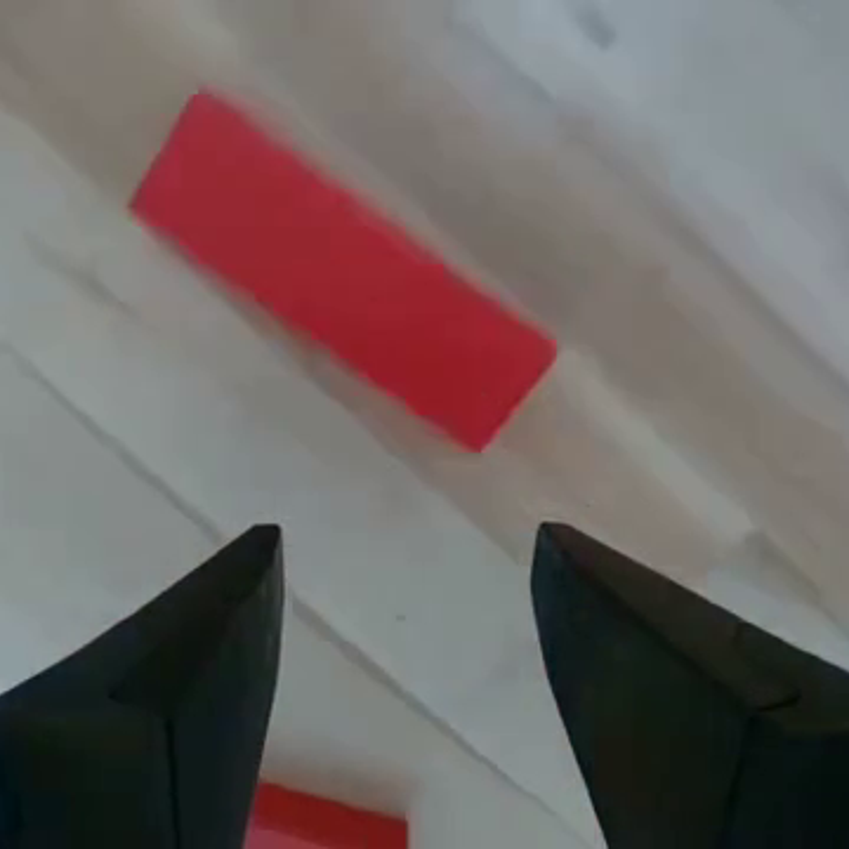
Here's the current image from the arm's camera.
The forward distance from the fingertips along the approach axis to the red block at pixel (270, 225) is 0.064 meters.
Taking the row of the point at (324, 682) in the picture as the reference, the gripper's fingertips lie above it.
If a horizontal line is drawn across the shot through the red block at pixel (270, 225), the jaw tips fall below it.
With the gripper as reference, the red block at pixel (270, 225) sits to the left.
